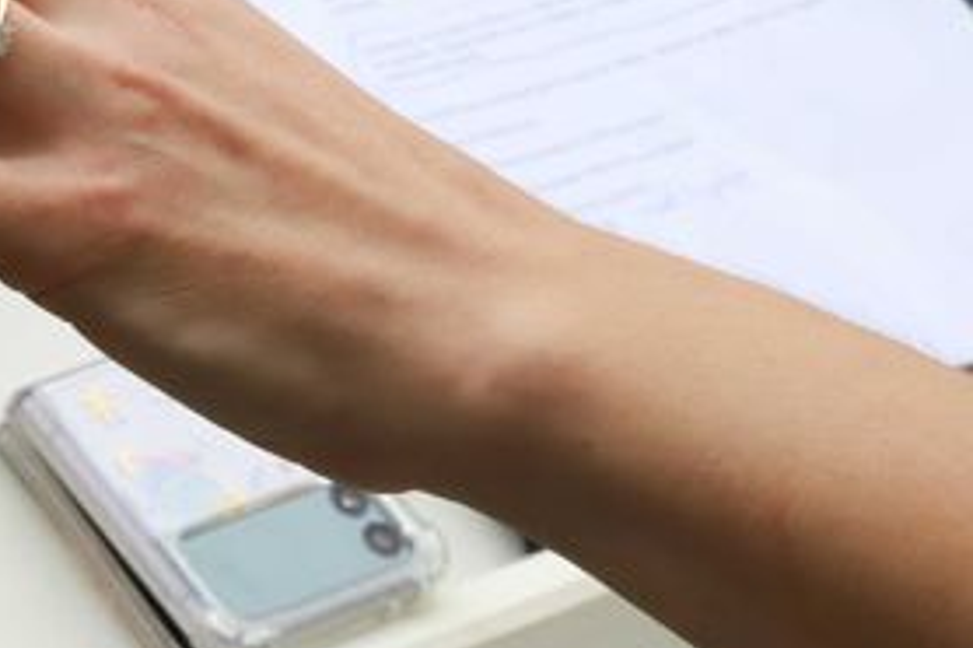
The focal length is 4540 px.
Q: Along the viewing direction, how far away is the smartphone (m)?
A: 0.777
